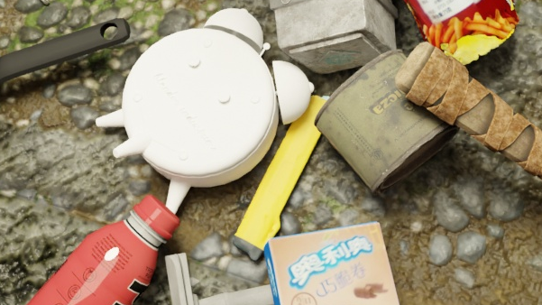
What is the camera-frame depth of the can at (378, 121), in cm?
64.2
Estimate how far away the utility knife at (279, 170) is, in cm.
68.0
